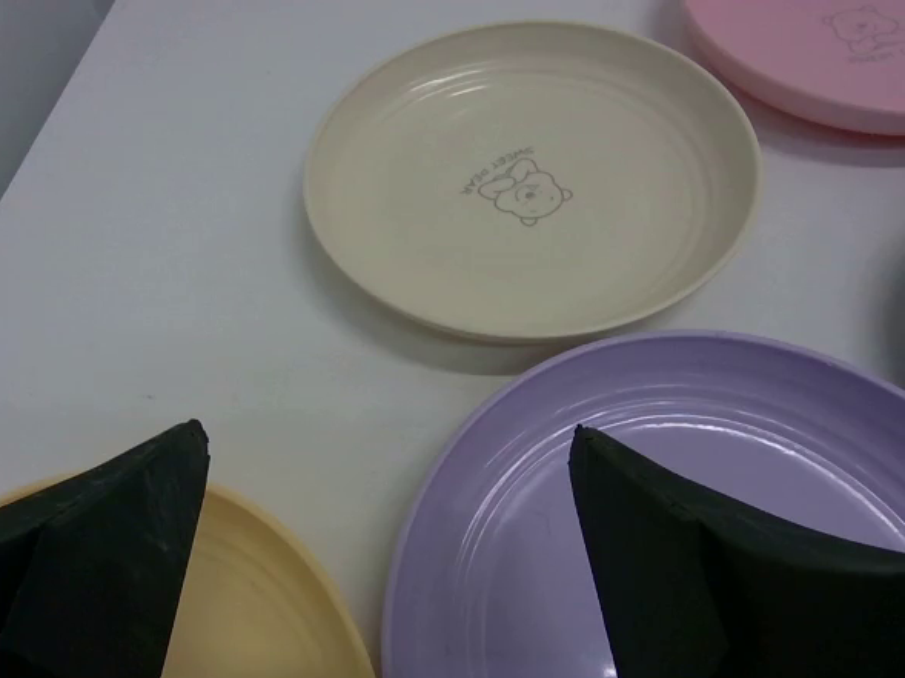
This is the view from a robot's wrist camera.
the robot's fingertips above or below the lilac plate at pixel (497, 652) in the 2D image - Above.
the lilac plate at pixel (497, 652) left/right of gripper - Right.
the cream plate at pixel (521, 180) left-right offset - Right by 2 in.
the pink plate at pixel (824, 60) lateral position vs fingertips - Right by 9 in.
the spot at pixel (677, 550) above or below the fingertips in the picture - Below.
